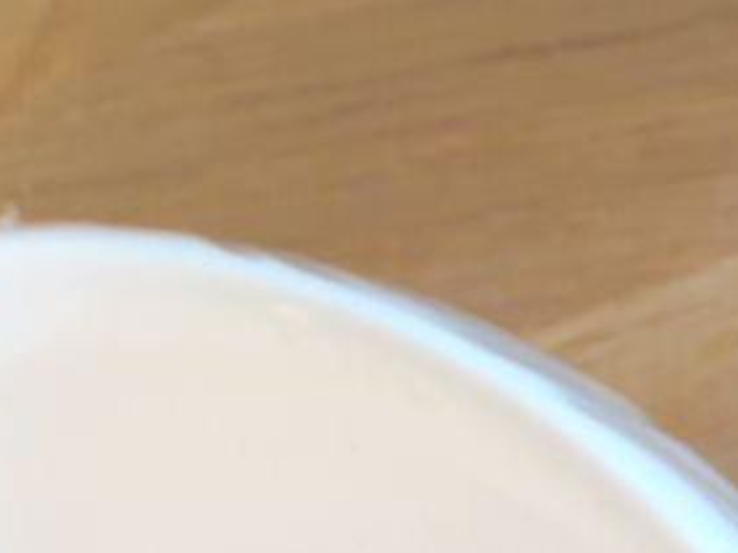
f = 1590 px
Prompt: Estimate the camera's range to pixel (x=652, y=183).
[A] 3.5 inches
[B] 6.5 inches
Response: B

Prompt: Looking at this photo, what's the depth of pixel (x=715, y=343)?
[A] 2.9 inches
[B] 6.3 inches
[C] 1.4 inches
[D] 13.8 inches
Response: B

Prompt: i need the depth for pixel (x=528, y=159)
[A] 3.1 inches
[B] 6.7 inches
Response: B

